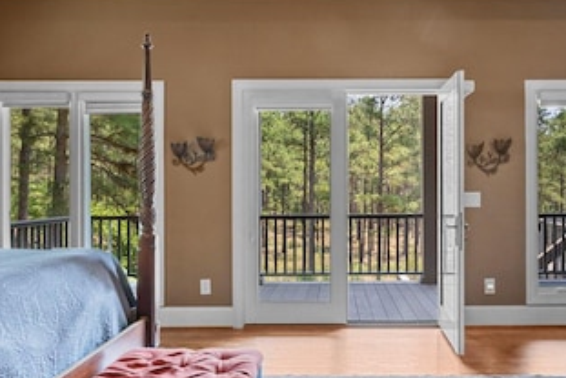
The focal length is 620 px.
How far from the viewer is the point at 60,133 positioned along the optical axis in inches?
227

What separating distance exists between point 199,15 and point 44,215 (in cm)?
227

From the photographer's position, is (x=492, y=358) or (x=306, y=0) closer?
(x=492, y=358)

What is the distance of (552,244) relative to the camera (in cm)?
580

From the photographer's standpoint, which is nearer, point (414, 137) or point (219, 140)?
point (219, 140)

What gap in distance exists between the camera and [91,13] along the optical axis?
18.4 feet

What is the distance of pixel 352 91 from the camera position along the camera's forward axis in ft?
17.9

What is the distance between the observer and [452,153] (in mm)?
4685

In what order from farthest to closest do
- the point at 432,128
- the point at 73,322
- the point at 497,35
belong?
the point at 432,128, the point at 497,35, the point at 73,322

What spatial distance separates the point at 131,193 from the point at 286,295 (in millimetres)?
1694

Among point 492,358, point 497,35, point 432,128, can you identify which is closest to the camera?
point 492,358

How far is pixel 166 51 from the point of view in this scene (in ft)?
18.2

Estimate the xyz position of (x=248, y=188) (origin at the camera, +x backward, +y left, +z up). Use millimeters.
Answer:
(-5533, 289, 11)

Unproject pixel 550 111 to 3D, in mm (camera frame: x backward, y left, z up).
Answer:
(-5381, -2426, 701)

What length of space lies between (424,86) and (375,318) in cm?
222

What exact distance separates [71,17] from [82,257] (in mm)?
2986

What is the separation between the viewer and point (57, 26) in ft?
18.5

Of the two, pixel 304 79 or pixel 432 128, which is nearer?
pixel 304 79

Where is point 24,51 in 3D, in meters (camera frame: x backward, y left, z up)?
(-5.68, 2.24, 1.21)

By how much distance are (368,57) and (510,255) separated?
7.09ft

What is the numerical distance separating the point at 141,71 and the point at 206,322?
2.29 metres

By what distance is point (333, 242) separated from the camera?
5.56 m

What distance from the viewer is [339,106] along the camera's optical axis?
5.46 m
